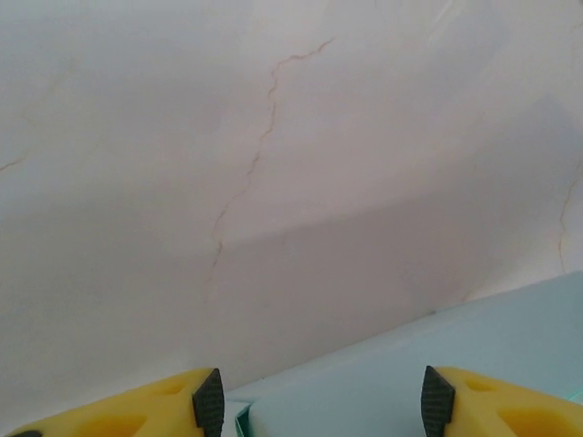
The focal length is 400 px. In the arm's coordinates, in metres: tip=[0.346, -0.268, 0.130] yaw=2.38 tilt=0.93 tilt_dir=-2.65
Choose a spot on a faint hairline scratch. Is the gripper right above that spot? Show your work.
Faint hairline scratch: pixel (581, 163)
Spot straight below the gripper: (235, 403)
Error right in the picture ≈ 0.316 m
Error up in the picture ≈ 0.214 m
Picture right, in the arm's axes = (cos(yaw), sin(yaw)) = (cos(2.38), sin(2.38)) = (-0.724, 0.690)
Picture up, in the arm's axes = (-sin(yaw), cos(yaw)) = (-0.690, -0.724)
Move = error right × picture right + error up × picture up = 0.316 × (-0.724, 0.690) + 0.214 × (-0.690, -0.724) = (-0.376, 0.063) m
Target = tip + move = (0.346, -0.268) + (-0.376, 0.063) = (-0.030, -0.205) m
Distance to move = √((-0.376)² + 0.063²) = 0.381 m
Lined up (within 0.02 m)? 0.381 ≥ 0.02, so no
